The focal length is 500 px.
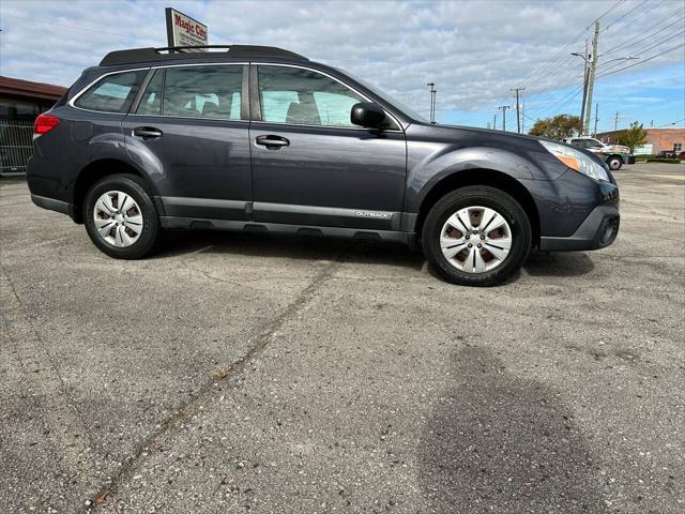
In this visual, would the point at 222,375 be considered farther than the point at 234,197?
No

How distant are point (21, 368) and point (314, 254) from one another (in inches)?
114

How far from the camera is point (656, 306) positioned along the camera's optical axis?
12.2 ft

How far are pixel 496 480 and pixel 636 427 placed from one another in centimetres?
79

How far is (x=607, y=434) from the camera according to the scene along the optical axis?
213 cm

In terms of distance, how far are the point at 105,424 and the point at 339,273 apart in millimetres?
2543

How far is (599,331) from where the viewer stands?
3.23m

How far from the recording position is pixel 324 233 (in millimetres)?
4277

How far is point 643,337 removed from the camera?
3.14m

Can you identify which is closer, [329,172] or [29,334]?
[29,334]

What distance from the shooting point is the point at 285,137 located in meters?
4.16

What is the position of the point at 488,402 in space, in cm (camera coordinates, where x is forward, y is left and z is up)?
(236, -69, -68)

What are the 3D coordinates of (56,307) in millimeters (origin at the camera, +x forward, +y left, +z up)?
(3508, 2005, -356)

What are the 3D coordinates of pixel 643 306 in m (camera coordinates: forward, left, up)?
(3.72, -2.24, -0.37)

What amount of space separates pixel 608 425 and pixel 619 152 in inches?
1254

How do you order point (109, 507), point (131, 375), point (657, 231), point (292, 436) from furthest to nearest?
point (657, 231) > point (131, 375) > point (292, 436) > point (109, 507)

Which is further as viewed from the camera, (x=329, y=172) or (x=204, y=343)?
(x=329, y=172)

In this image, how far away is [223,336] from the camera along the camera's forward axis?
3051 millimetres

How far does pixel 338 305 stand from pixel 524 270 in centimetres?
200

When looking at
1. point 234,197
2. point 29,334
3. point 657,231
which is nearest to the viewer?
point 29,334

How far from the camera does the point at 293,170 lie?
416 centimetres

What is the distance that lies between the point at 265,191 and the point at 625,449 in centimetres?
316

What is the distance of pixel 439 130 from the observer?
4.04m
